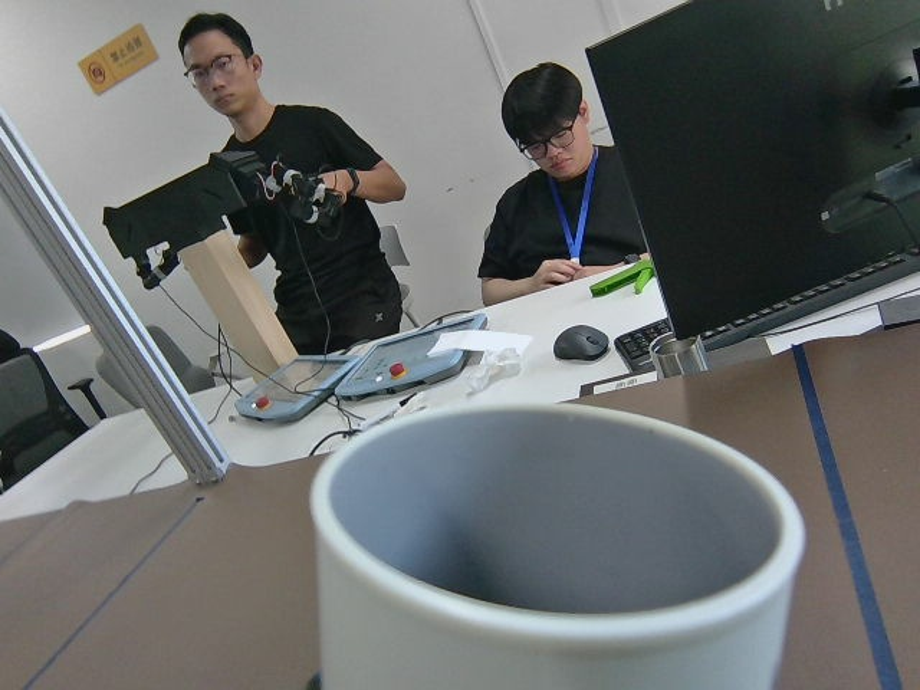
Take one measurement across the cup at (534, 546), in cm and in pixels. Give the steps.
True size ~ 8.0 cm
Edges: (318, 546), (802, 546)
Size in the image = 802 - 318 = 484 px
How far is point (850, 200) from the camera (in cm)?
67.3
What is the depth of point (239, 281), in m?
1.629
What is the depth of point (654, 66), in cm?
60.7
